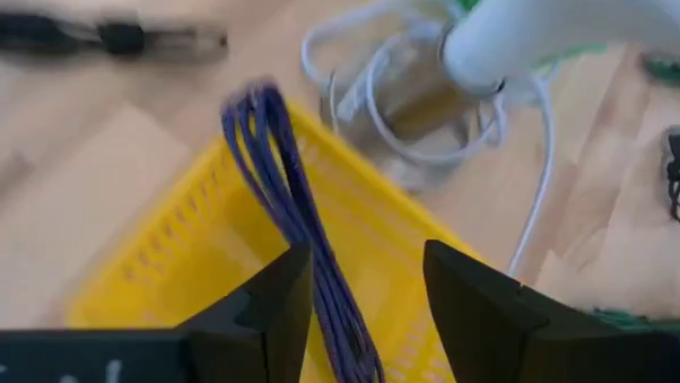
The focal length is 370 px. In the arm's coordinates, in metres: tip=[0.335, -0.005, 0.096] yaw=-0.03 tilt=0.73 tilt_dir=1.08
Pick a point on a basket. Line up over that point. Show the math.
Basket: pixel (201, 244)
Going straight down, the gripper lands at: (319, 272)
Error right in the image ≈ -0.047 m
Error up in the image ≈ 0.017 m
Image right, in the arm's axes = (cos(yaw), sin(yaw)) = (cos(-0.03), sin(-0.03)) = (1.000, -0.030)
Image up, in the arm's axes = (-sin(yaw), cos(yaw)) = (0.030, 1.000)
Move = error right × image right + error up × image up = -0.047 × (1.000, -0.030) + 0.017 × (0.030, 1.000) = (-0.046, 0.018) m
Target = tip + move = (0.335, -0.005) + (-0.046, 0.018) = (0.289, 0.013) m
Distance to move = √((-0.046)² + 0.018²) = 0.049 m
Lined up to begin with (within 0.02 m)? 0.049 ≥ 0.02, so no
